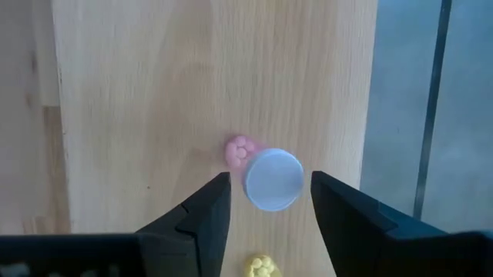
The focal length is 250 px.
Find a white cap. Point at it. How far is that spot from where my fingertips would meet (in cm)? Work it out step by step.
Where the fingertips would meet: pixel (275, 181), depth ≈ 10.9 cm
White cap: pixel (273, 175), depth ≈ 10.5 cm
Forward = object depth − fingertip depth = 10.5 − 10.9 = -0.4 cm
Right of the fingertips ≈ -0.2 cm
Down from the fingertips ≈ -0.3 cm
Total distance = √(forward² + right² + down²) = √((-0.4)² + (-0.2)² + (-0.3)²) = 0.5 cm
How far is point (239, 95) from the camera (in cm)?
15.5
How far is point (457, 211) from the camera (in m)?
1.648
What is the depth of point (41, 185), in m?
0.260
